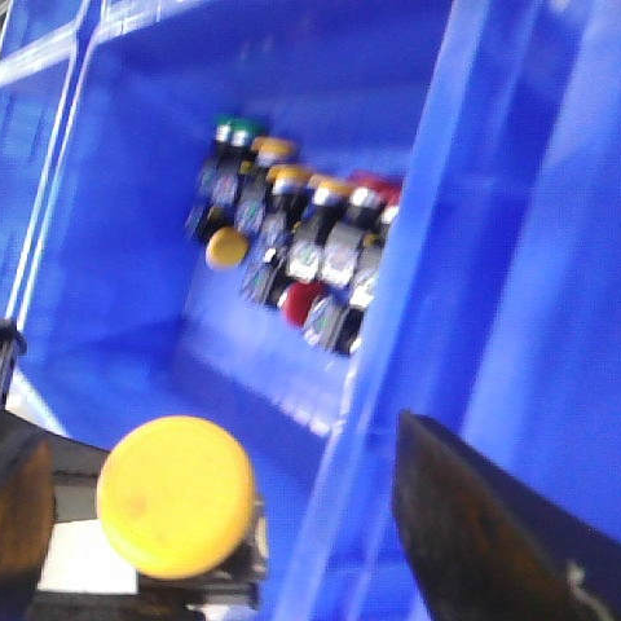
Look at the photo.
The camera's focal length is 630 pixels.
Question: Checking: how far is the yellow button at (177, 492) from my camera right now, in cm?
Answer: Close to 13.9 cm.

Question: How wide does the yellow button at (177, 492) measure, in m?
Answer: Around 0.034 m across.

